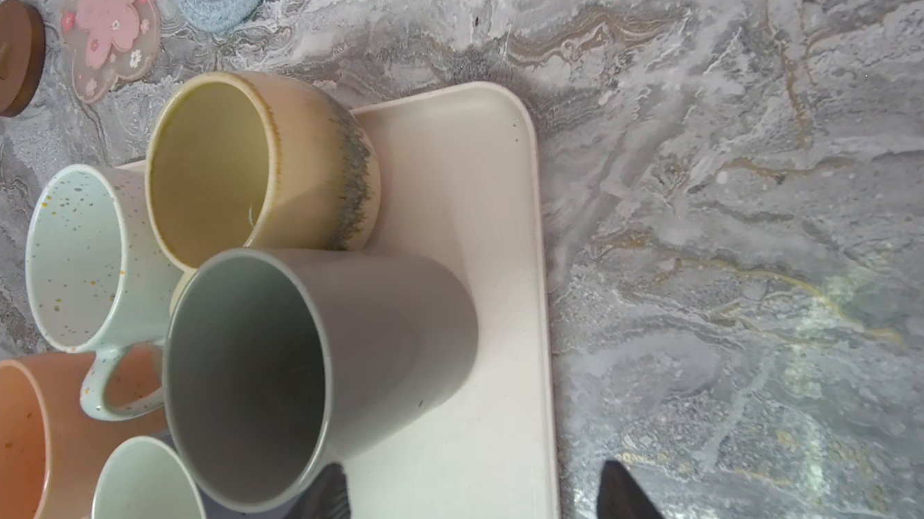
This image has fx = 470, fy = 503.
> Which is the more distant of the pink flower coaster near 109,3 and the cup near 343,333?
The pink flower coaster
> Find the true width of the cup near 343,333. A rough figure will do.
8 cm
> Tell me the distance between the dark brown coaster near 12,47 and the cup near 343,333. A rough figure will do.
55 cm
> Guess how far the dark brown coaster near 12,47 is from the lens. A rough figure will do.
46 cm
